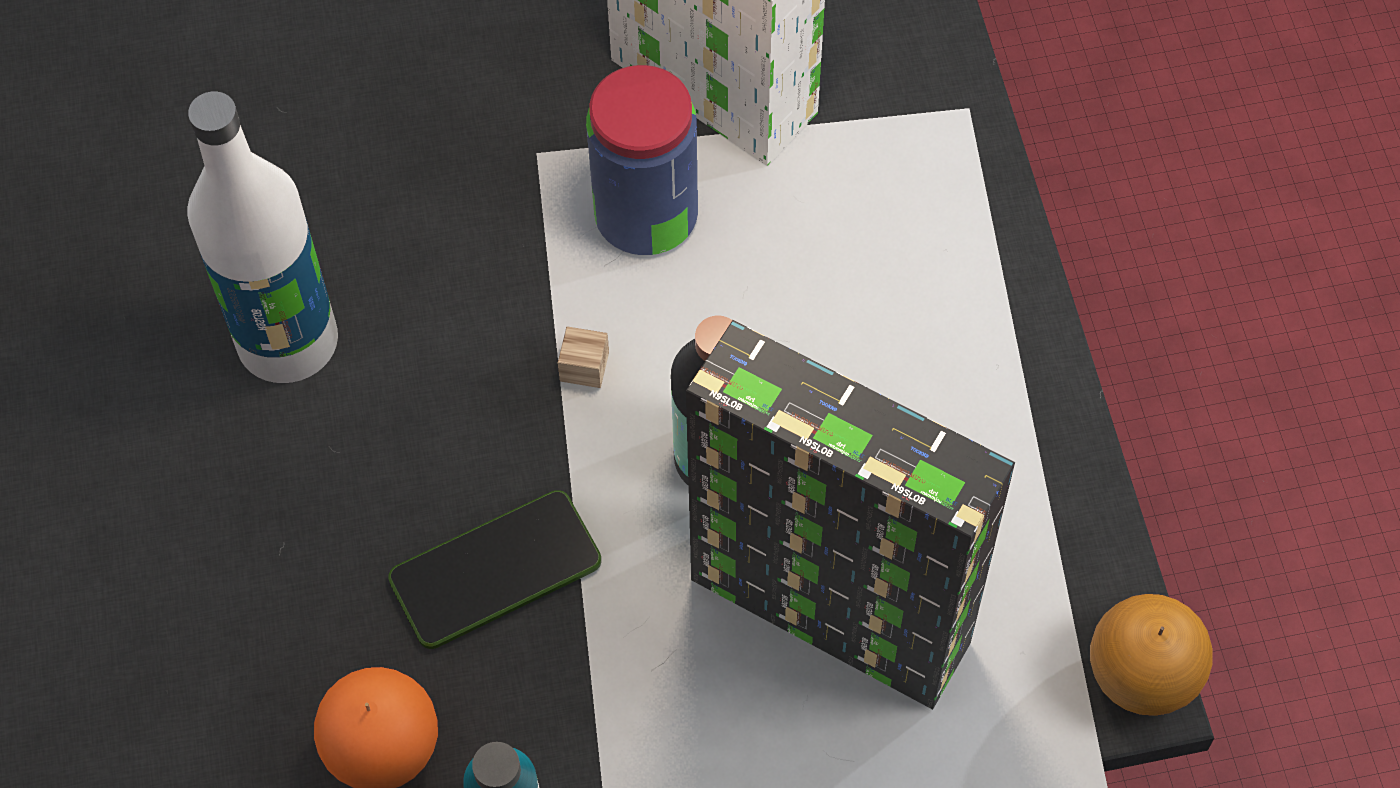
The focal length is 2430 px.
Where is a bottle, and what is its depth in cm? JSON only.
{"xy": [258, 251], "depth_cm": 163.3}
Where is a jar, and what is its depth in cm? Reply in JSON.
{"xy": [643, 159], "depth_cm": 172.8}
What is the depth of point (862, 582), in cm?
155.7
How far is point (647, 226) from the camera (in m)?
1.80
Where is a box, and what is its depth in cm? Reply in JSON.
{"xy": [839, 512], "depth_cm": 148.7}
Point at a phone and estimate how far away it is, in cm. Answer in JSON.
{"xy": [494, 569], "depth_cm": 171.7}
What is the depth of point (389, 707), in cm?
160.1
